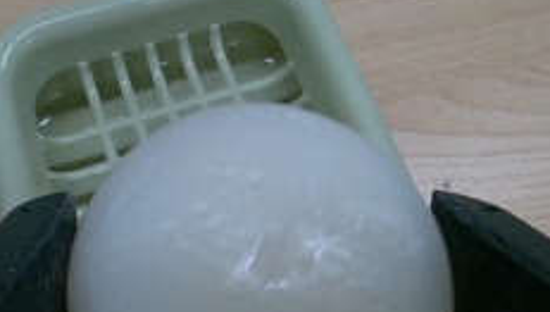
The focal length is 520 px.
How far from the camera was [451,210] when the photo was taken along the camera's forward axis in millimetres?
94

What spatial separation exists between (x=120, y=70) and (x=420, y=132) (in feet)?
0.288

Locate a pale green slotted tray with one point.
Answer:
(165, 8)

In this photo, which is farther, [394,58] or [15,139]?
[394,58]

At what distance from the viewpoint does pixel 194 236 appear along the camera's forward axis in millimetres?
73

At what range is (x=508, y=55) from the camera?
174 mm

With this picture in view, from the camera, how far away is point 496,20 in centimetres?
17.8

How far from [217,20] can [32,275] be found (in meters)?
0.085

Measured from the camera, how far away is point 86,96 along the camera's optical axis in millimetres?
132

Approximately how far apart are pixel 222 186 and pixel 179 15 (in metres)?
0.068

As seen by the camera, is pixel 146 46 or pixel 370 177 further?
pixel 146 46

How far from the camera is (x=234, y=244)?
73 millimetres

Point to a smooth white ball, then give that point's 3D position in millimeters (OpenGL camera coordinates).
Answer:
(260, 291), at (-2, -19, -71)

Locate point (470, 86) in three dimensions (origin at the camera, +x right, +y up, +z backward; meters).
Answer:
(0.058, 0.020, -0.168)

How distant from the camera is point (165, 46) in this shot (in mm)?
132

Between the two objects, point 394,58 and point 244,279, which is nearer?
point 244,279

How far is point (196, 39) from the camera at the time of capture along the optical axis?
134 mm

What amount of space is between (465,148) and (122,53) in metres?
0.101

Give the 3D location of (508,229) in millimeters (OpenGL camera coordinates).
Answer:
(36, -12, -87)
